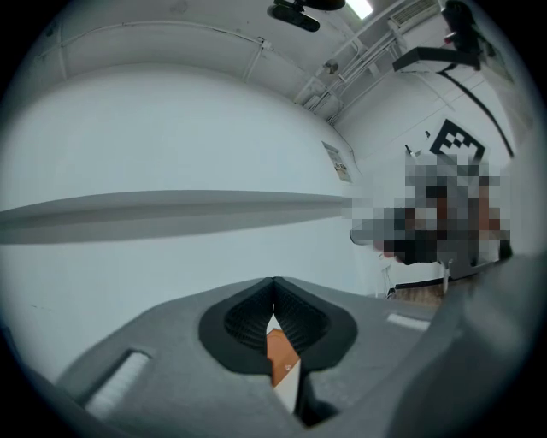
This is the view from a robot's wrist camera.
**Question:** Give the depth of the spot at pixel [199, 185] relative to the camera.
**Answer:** about 17.5 inches

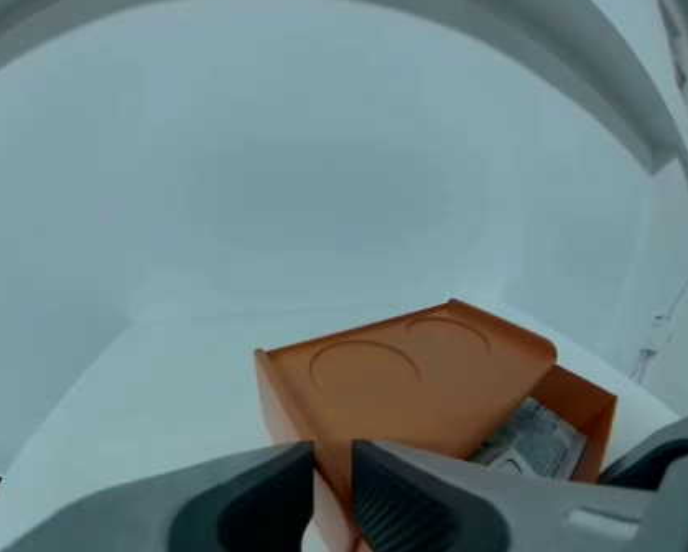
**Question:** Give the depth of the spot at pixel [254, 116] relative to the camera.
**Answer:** about 12.7 inches

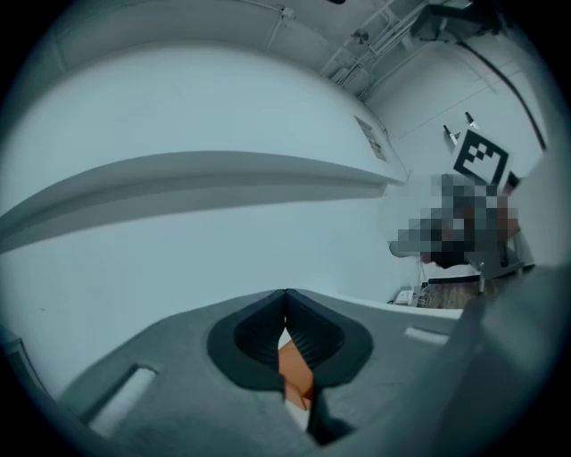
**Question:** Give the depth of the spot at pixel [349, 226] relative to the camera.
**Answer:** about 32.6 inches

